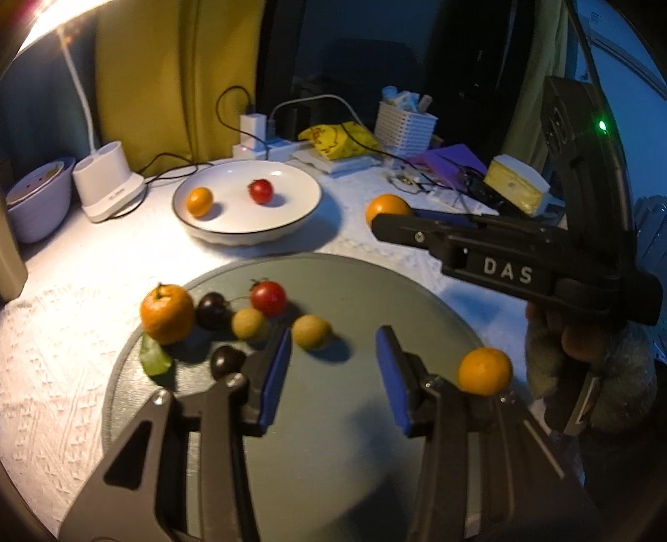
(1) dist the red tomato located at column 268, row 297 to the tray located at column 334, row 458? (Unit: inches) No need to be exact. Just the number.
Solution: 5
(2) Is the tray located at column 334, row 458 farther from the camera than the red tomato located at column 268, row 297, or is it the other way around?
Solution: red tomato
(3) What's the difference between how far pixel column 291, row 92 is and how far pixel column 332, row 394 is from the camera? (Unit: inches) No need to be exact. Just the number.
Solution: 11
